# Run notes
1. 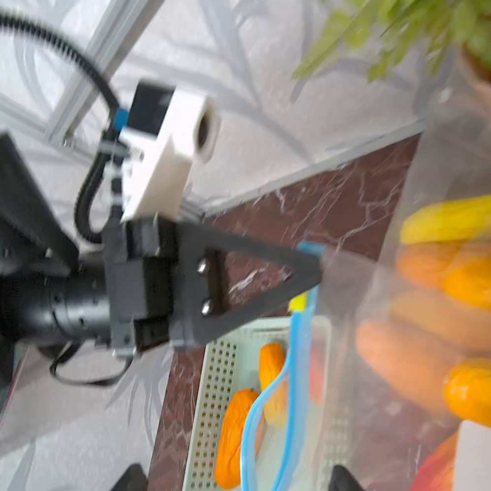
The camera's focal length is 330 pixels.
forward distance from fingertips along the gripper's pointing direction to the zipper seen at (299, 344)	8.9 centimeters
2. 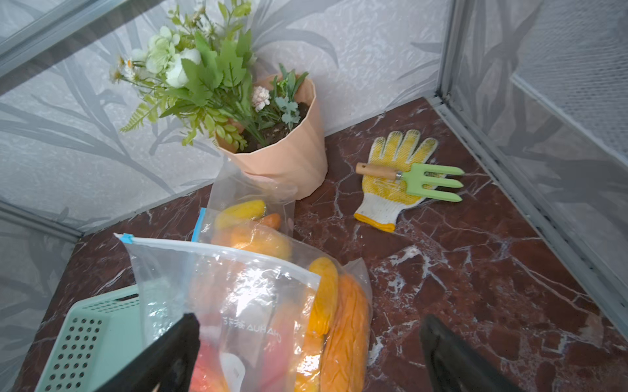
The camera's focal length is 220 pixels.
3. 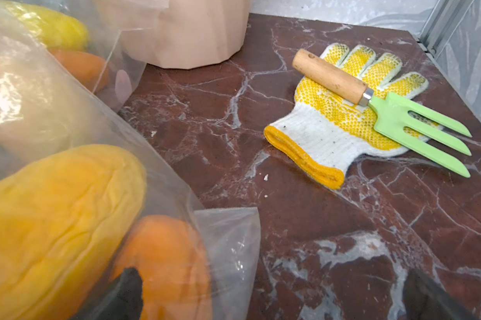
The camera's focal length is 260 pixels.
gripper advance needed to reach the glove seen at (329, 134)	14.5 centimeters
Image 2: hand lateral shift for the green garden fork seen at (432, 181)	Right: 23.1 centimeters
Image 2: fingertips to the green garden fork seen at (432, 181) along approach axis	31.9 centimeters
